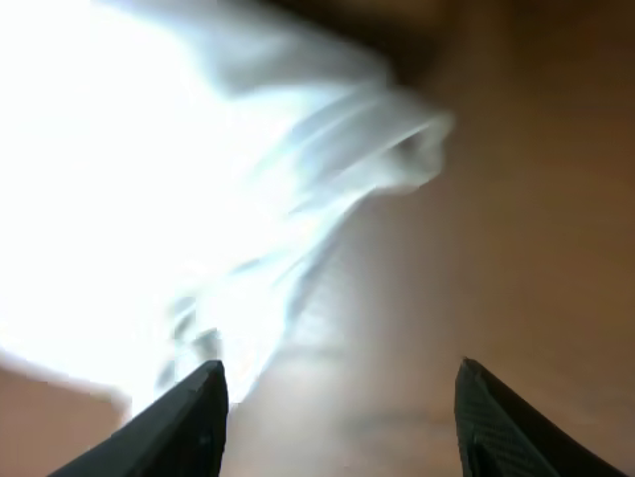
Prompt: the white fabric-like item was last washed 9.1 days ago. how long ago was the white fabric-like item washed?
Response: it was last washed 9.1 days ago.

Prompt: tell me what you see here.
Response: a blurry, overexposed close-up of a crumpled white fabric-like item on a brown surface, with two dark gripper fingertips at the bottom edge.

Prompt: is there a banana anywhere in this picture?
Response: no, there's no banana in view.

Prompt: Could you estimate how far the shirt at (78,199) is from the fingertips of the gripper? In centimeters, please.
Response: 17.7 cm

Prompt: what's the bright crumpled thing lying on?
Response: a brown surface

